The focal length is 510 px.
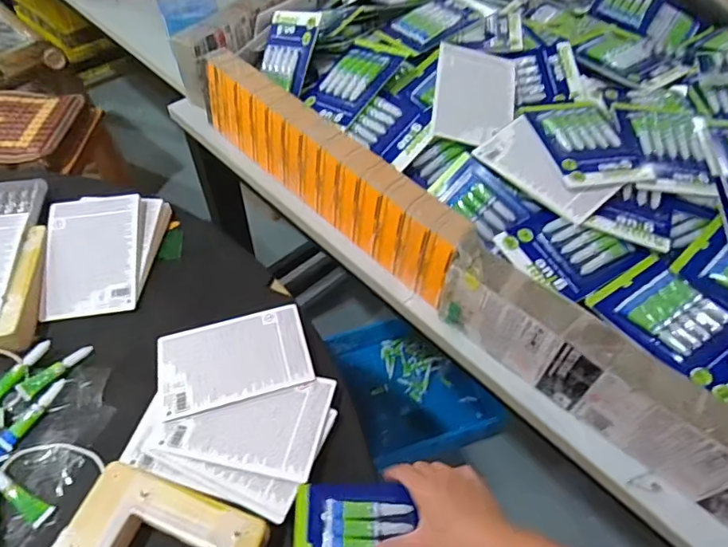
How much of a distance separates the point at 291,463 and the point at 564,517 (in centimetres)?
95.8

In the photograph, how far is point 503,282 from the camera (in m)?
0.547

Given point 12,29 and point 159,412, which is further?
point 12,29

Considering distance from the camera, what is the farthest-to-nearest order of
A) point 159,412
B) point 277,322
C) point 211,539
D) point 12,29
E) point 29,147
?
point 12,29 > point 29,147 > point 277,322 > point 159,412 > point 211,539

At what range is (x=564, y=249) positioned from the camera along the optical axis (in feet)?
1.988

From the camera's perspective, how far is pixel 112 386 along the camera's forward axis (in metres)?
0.576

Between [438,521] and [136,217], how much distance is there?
0.524 m

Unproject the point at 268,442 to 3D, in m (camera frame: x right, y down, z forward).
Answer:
(-0.098, 0.173, 0.522)

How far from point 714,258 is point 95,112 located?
1253 mm

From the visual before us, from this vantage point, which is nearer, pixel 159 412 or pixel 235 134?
pixel 159 412

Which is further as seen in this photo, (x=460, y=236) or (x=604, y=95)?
(x=604, y=95)

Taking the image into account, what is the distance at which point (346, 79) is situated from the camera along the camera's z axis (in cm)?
74.4

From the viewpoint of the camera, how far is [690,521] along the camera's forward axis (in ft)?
1.735

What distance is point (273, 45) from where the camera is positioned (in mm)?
804

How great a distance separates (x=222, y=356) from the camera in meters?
0.592

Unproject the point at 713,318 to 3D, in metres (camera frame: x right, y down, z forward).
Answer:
(0.368, 0.047, 0.537)

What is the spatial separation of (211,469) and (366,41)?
66.3 cm

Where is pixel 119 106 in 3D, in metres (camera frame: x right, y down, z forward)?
(-1.080, -0.736, 2.247)

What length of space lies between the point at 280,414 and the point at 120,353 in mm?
210

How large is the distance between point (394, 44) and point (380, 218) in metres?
0.337

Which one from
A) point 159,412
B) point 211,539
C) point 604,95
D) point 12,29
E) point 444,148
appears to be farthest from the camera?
point 12,29

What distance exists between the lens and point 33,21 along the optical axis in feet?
7.111

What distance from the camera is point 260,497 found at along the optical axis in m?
0.493
